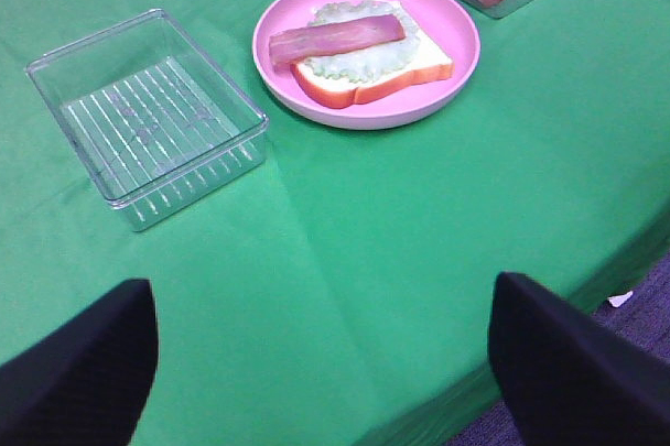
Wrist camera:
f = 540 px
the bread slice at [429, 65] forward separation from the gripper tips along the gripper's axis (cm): 39
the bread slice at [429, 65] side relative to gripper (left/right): right
